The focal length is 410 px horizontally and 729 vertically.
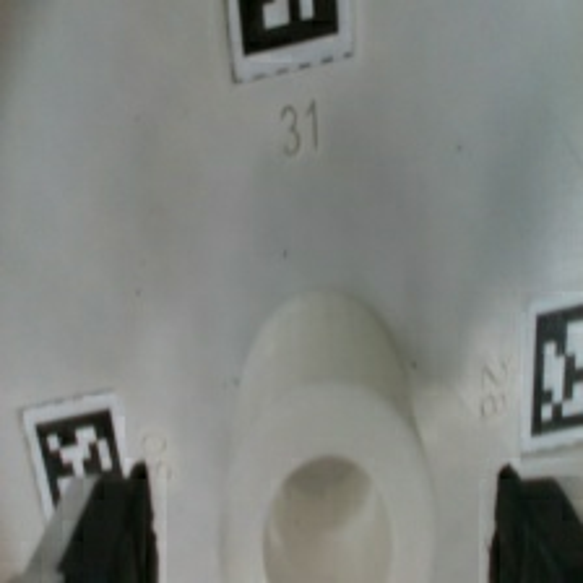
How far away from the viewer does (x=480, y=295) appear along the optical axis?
3.83 inches

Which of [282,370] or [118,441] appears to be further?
[118,441]

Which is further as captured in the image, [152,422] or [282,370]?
[152,422]

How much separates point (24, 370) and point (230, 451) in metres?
0.051

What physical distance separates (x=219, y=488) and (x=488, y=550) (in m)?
0.073

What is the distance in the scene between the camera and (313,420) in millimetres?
75

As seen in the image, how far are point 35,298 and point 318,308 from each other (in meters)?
0.066

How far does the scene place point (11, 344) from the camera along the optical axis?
0.323ft

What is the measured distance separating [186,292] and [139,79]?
28mm

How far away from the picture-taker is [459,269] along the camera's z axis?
0.315 ft

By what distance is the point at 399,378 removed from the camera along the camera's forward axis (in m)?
0.091

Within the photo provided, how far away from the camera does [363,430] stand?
7.5 centimetres

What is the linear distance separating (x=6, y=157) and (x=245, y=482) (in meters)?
0.066

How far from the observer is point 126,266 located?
0.312 feet

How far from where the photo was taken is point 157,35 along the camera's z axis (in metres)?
0.085

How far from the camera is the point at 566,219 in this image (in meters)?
0.094

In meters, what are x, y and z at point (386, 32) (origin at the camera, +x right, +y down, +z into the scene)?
(0.019, -0.029, 0.085)

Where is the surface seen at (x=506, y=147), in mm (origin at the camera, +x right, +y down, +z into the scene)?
(46, -17, 90)

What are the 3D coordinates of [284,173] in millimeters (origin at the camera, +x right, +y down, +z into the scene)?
(-2, -14, 91)
